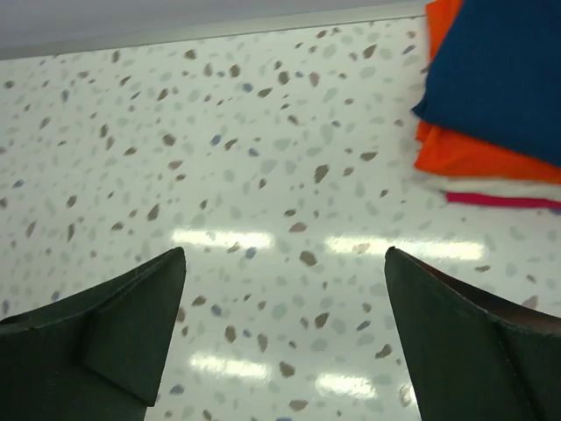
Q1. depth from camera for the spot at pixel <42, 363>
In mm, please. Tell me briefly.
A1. The spot at pixel <42, 363> sits about 63 mm away.

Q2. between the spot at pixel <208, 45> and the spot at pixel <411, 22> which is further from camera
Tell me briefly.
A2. The spot at pixel <208, 45>.

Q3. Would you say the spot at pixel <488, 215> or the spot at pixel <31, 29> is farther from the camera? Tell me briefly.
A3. The more distant is the spot at pixel <31, 29>.

